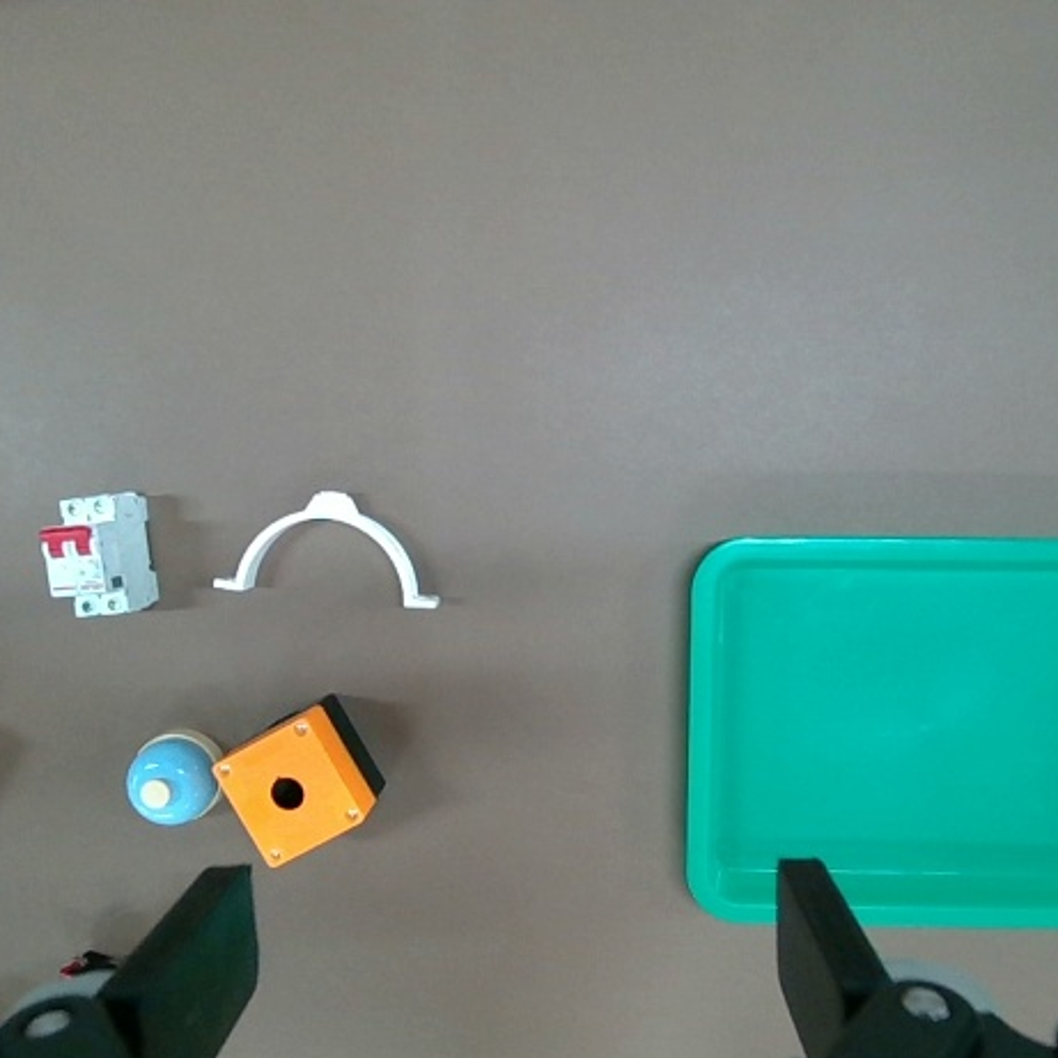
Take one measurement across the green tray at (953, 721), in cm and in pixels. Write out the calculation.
Physical span: about 26.0 cm
Edges: (942, 923), (948, 539)
Apparent span = sqrt((948 - 942)^2 + (923 - 539)^2) = 384 px
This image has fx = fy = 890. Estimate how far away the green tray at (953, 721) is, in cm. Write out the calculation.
Distance from the camera = focal length * physical span / apparent span = 890 * 26.0 / 384 = 60.3 cm
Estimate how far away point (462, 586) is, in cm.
61.0
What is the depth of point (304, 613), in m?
0.62
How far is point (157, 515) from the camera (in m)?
0.61
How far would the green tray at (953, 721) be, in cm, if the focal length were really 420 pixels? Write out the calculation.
Distance from the camera = focal length * physical span / apparent span = 420 * 26.0 / 384 = 28.4 cm
